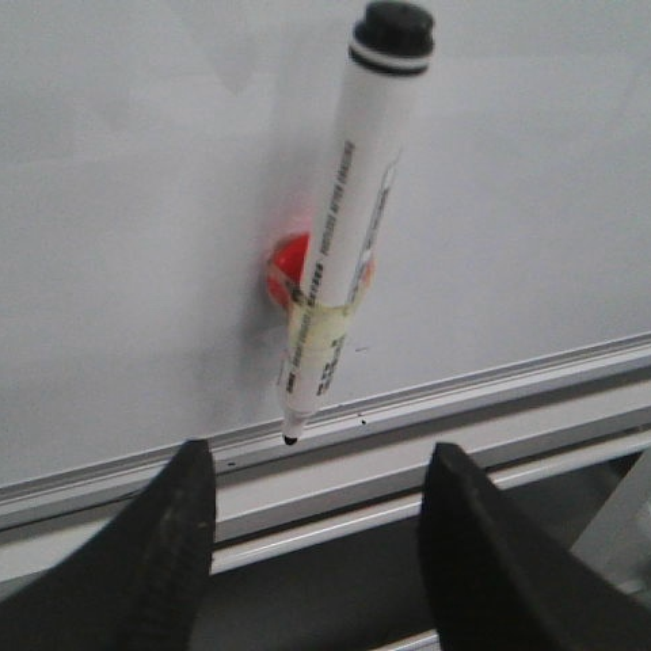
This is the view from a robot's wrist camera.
* **forward gap from fingertips along the gripper's axis to the pen:** 35mm
* **gripper centering move for the pen:** right: 13mm / up: 72mm
